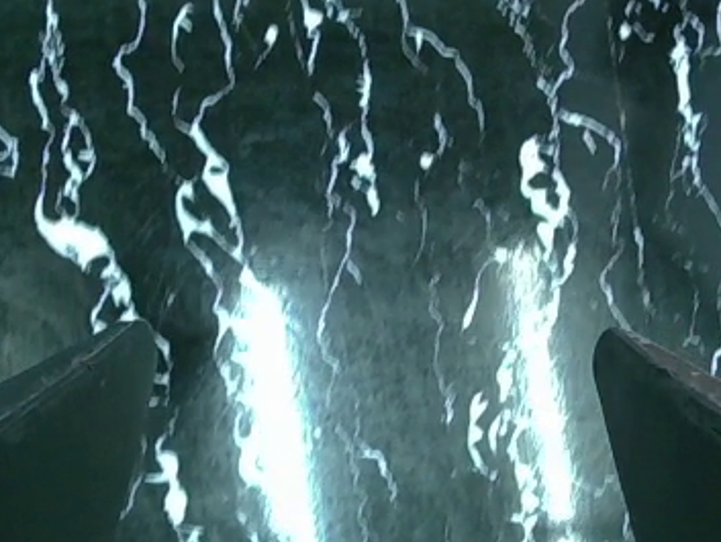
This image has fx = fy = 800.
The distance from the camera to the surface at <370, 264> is 359 millimetres.
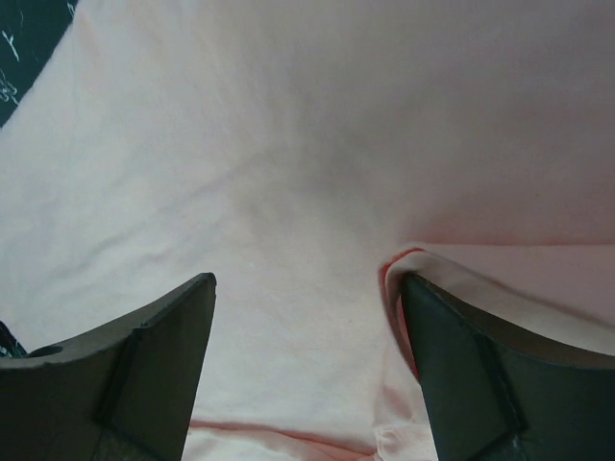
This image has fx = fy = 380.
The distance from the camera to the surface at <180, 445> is 112 millimetres.
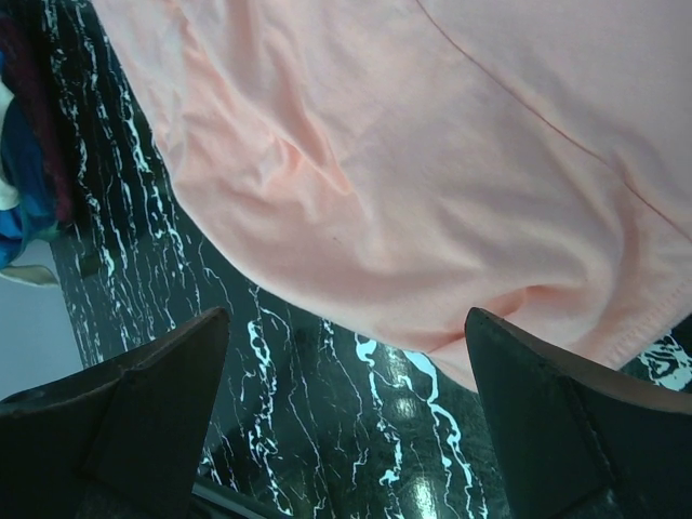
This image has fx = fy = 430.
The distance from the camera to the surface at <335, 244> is 277 millimetres.
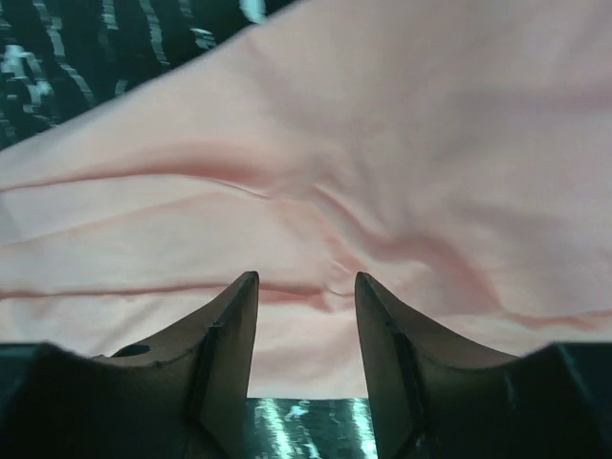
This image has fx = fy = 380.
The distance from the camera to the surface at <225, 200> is 250 millimetres.
